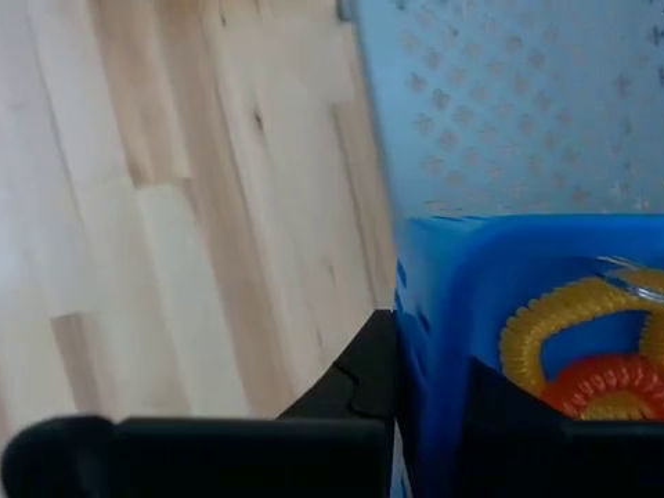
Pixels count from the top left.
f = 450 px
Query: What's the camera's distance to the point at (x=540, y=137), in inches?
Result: approx. 6.9 in
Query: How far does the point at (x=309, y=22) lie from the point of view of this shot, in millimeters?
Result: approx. 327 mm
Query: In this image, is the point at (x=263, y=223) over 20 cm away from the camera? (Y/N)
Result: Y
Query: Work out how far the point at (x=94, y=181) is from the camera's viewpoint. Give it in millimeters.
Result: approx. 341 mm
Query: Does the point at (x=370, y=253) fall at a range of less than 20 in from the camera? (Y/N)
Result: Y
